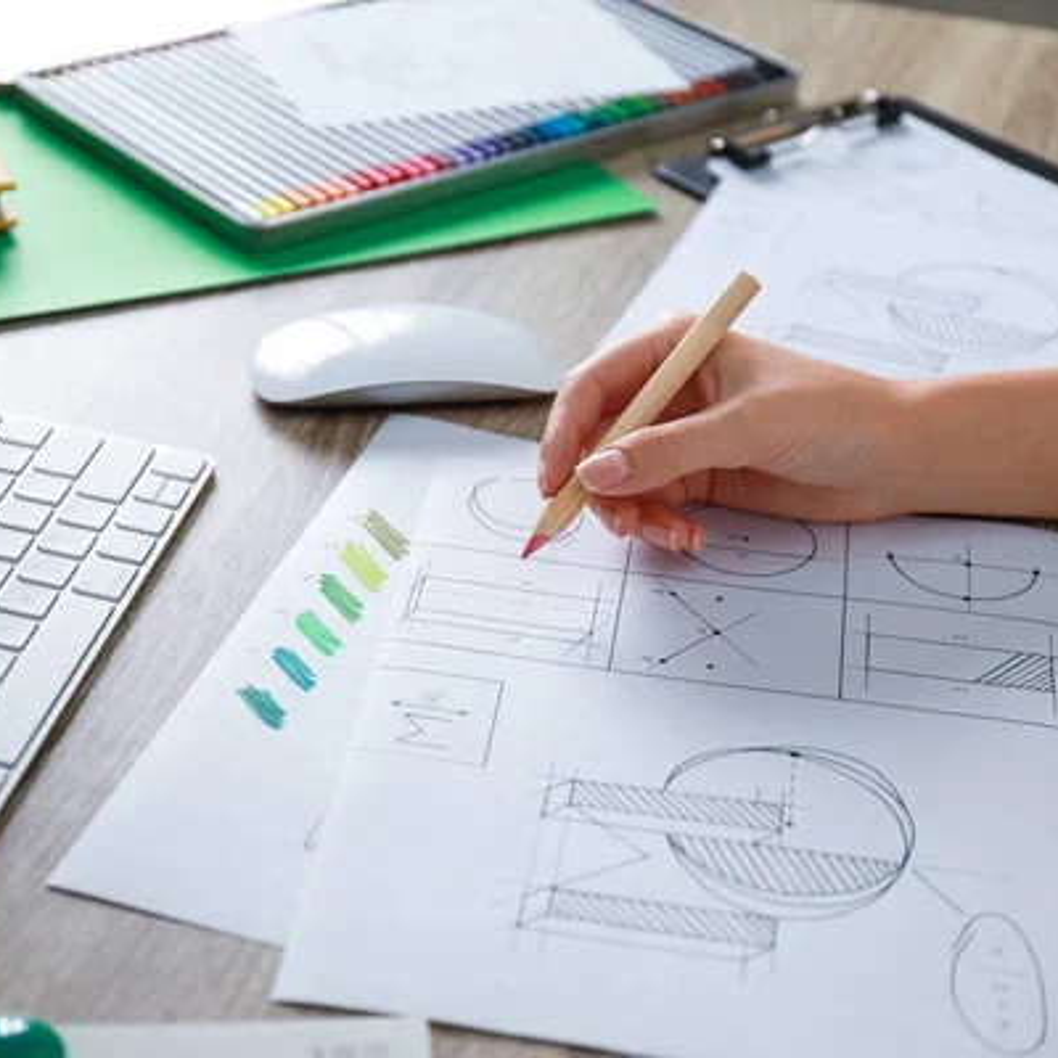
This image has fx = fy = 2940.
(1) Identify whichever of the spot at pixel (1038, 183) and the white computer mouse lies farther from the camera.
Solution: Looks like the spot at pixel (1038, 183).
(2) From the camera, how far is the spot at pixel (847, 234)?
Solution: Maybe 47.8 inches.
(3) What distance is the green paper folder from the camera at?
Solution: 46.4 inches or so.
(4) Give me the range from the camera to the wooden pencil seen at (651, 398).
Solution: About 40.7 inches.
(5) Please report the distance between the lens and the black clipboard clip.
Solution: Somewhere near 49.8 inches.
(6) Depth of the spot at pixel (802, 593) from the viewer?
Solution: Roughly 39.7 inches.
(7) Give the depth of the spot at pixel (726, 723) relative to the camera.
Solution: Maybe 37.4 inches.
